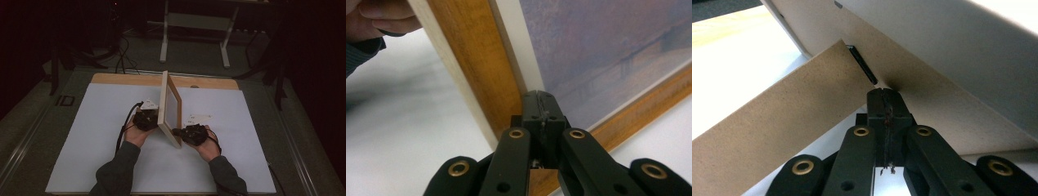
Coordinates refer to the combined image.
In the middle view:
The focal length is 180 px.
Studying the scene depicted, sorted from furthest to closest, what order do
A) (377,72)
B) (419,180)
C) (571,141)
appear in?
(377,72), (419,180), (571,141)

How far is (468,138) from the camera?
186mm

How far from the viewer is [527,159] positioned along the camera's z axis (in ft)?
0.194

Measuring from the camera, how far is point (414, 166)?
0.172m

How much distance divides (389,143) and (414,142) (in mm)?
29

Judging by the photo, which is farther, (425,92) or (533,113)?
(425,92)

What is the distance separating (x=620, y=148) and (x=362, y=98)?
313 mm

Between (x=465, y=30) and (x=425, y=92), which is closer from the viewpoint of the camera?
(x=465, y=30)

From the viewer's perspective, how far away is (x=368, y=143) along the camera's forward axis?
0.191m

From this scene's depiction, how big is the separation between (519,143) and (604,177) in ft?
0.098

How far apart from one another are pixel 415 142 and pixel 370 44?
10.8cm

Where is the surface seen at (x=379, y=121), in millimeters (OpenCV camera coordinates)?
(-164, 28, 207)

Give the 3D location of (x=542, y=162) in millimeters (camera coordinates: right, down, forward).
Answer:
(11, 30, 83)

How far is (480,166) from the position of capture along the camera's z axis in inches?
2.44

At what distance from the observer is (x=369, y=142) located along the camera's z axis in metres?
0.192

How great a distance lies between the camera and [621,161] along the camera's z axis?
162 millimetres

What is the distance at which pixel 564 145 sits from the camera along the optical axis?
0.070 meters
